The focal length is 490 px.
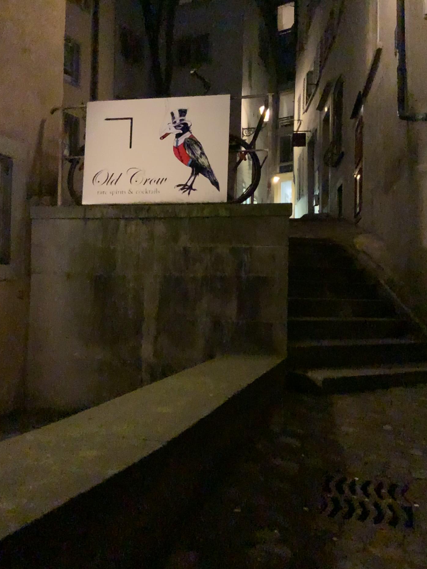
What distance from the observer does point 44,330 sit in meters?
4.11

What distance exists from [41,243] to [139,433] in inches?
115

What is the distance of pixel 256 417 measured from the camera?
275 cm

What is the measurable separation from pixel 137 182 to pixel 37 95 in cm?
119

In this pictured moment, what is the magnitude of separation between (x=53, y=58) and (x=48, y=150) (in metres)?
0.86

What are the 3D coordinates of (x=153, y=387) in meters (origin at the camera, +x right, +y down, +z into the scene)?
(-0.29, 0.50, 2.38)

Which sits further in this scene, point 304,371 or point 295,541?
point 304,371

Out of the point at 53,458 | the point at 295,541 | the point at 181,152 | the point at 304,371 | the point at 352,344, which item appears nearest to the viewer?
the point at 53,458

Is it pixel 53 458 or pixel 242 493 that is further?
pixel 242 493

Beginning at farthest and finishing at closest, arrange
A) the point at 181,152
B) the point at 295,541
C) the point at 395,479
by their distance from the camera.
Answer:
the point at 181,152 → the point at 395,479 → the point at 295,541

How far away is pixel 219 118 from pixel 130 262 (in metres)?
1.39

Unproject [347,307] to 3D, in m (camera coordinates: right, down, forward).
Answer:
(1.38, 0.24, 4.99)

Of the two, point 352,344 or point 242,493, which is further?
point 352,344

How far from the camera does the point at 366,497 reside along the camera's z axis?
2.06 metres

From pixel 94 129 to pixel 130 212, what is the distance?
0.82 metres

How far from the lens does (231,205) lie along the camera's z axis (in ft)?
12.9

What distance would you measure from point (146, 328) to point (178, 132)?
65.0 inches

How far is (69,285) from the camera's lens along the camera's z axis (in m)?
4.09

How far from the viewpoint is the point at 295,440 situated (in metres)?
2.64

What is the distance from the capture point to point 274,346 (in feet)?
12.5

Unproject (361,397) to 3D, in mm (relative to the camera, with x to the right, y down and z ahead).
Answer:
(1036, 787, 3414)

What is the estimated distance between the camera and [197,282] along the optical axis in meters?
3.90

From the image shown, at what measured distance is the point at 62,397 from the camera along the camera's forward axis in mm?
4053
